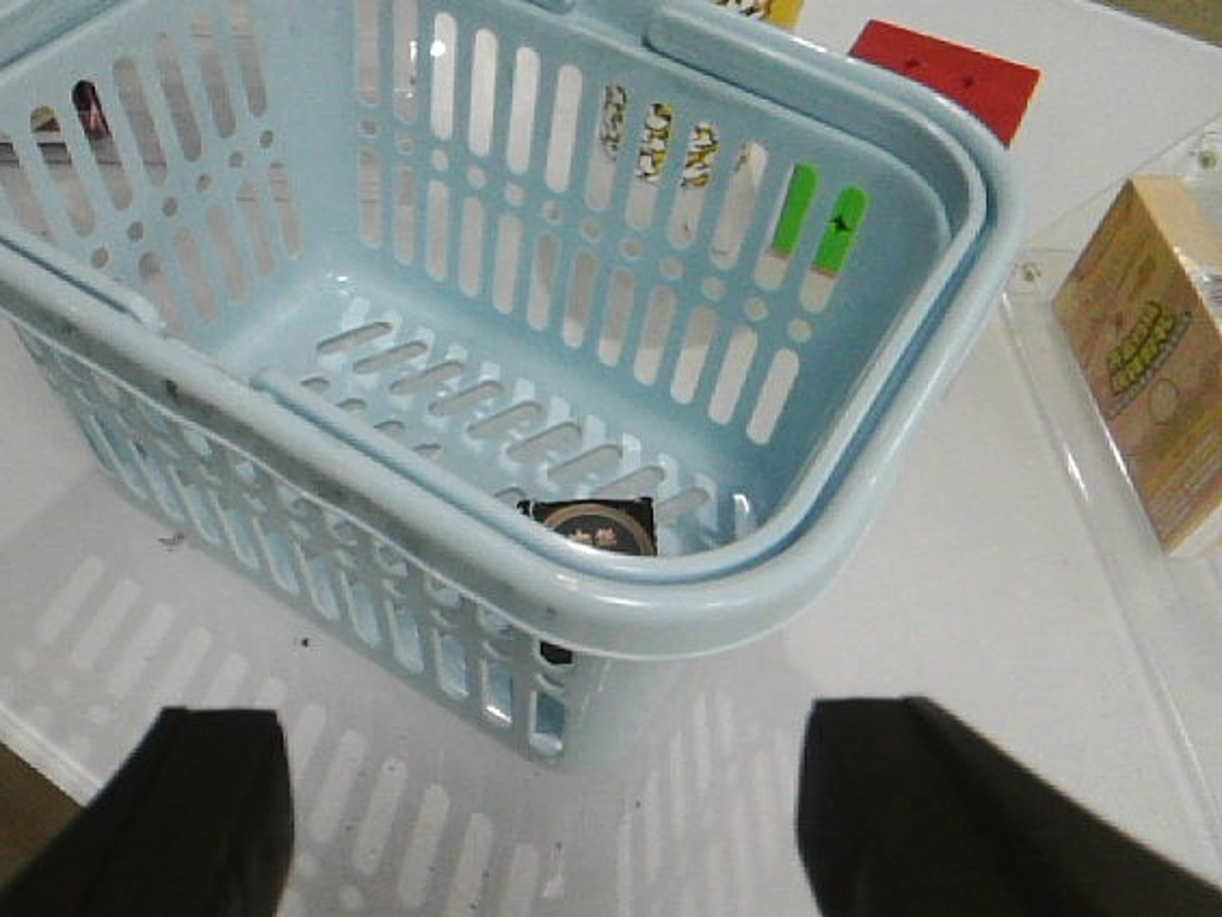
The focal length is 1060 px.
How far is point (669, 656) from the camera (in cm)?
23.7
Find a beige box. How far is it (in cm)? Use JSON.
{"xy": [1138, 308], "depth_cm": 48.2}
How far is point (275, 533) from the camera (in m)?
0.37
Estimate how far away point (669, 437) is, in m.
0.48
